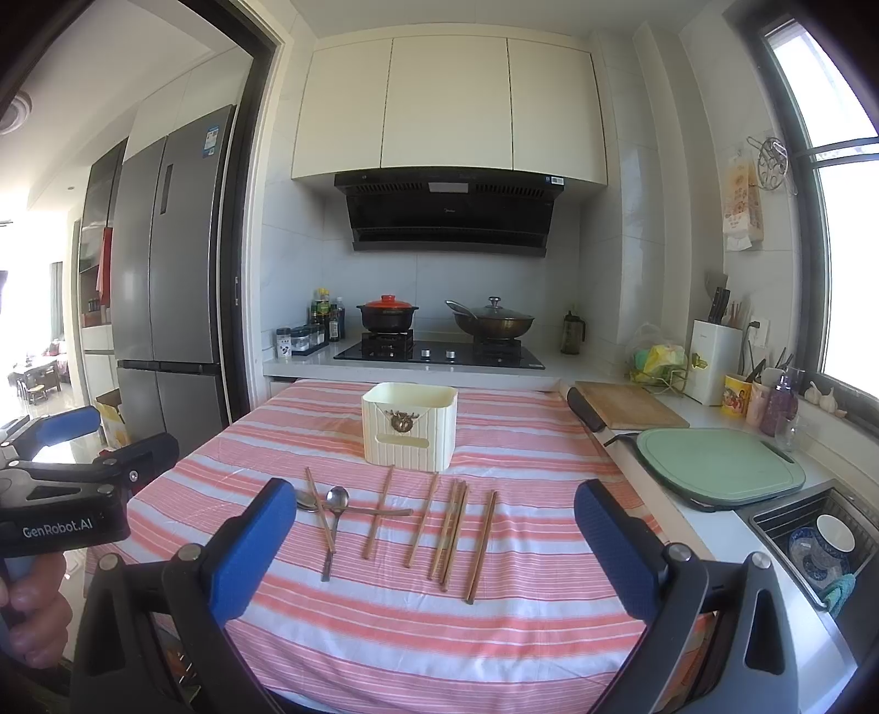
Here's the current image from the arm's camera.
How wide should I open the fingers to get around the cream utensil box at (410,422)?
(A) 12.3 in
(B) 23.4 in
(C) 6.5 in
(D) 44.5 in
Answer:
(C) 6.5 in
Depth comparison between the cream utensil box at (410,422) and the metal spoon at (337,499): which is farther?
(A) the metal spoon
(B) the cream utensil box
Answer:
(B) the cream utensil box
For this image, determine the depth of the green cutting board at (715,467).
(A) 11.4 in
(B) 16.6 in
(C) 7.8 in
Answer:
(B) 16.6 in
